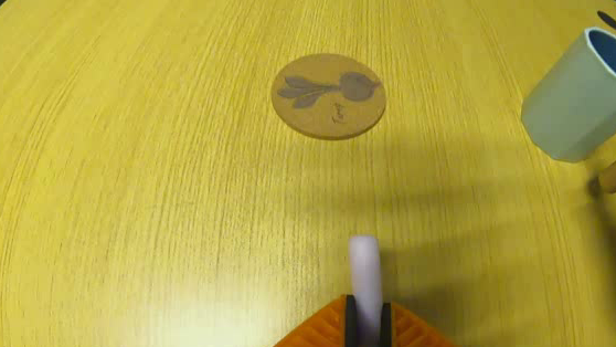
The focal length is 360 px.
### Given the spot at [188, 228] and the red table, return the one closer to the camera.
Not in this picture.

### Point to a round brown coaster, then give the depth in centimeters.
[329, 95], 25 centimetres

